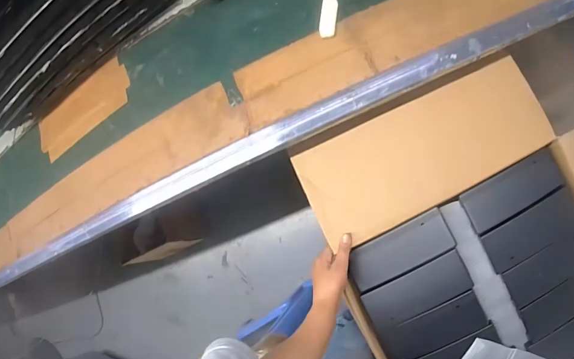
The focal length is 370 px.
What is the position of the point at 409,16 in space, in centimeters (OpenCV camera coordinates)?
(17.4, -23.6, 48.2)

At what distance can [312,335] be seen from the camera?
17.67 inches

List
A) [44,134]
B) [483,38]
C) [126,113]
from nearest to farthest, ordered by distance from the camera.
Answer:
[483,38] → [126,113] → [44,134]

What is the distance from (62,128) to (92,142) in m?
0.11

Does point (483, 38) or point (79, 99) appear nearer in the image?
point (483, 38)

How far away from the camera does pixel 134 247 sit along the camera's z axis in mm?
1403

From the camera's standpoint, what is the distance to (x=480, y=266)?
51.4 centimetres

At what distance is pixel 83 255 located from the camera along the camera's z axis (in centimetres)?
148.7

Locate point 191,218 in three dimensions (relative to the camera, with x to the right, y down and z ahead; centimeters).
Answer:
(-34.5, 14.1, 130.2)

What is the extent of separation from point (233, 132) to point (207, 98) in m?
0.08

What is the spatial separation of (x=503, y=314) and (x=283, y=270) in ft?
2.92

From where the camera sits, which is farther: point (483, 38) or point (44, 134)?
point (44, 134)

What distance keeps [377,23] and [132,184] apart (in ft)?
1.56

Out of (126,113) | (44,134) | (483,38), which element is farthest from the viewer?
(44,134)

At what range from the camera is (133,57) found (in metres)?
0.62

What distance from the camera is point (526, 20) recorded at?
425 millimetres

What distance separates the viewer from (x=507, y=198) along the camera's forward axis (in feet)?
1.65

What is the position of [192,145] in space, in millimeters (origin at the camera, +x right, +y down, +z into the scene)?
(-149, -51, 570)

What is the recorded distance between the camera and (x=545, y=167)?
48.4 cm

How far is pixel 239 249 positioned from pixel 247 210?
172mm

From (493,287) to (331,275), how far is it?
264mm

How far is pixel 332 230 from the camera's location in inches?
22.81
